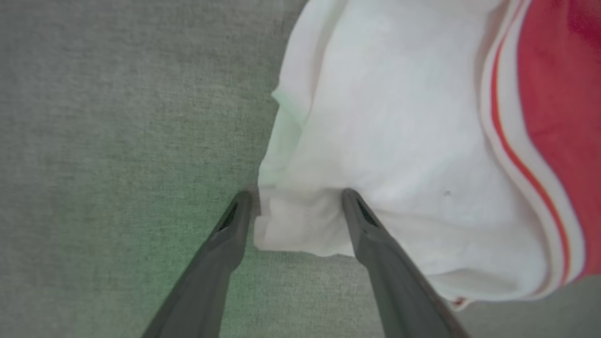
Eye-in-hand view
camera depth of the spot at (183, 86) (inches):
4
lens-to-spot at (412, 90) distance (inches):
4
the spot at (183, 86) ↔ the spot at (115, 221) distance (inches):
3
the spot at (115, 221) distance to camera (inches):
4
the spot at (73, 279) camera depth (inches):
4
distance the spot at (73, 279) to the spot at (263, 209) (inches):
4
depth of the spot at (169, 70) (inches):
4
